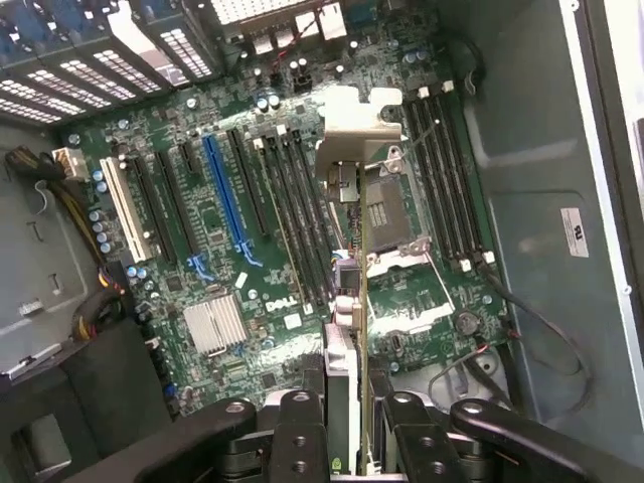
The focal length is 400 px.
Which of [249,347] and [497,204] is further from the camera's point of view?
[249,347]

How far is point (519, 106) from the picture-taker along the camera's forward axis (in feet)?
0.828

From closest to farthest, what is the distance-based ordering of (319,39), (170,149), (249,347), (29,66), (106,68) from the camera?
(29,66)
(106,68)
(319,39)
(170,149)
(249,347)

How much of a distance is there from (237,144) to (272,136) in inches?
1.20

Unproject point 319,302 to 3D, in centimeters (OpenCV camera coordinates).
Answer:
(-0.1, 4.7, 33.7)

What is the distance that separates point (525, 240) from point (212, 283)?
0.251 meters

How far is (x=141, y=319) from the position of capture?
32.9 cm

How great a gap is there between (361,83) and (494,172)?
0.129m

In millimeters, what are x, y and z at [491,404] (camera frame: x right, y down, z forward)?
(44, 41, 102)

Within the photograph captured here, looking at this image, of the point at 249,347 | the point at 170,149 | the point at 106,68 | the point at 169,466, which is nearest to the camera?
the point at 169,466

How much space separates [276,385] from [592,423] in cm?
23.9

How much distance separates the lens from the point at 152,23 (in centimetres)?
21.2

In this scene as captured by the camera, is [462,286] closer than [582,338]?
No

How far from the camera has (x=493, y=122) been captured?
293 millimetres

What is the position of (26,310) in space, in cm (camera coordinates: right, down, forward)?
(-18.3, 4.0, 24.3)

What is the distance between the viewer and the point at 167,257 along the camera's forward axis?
1.073ft

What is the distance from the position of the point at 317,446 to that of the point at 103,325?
0.258 metres

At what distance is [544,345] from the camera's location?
30.2 cm

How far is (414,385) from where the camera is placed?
357mm

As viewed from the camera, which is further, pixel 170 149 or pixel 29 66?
pixel 170 149

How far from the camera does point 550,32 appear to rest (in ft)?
0.651

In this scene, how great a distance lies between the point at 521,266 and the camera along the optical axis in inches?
12.20

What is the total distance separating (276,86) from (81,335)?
23.6 cm
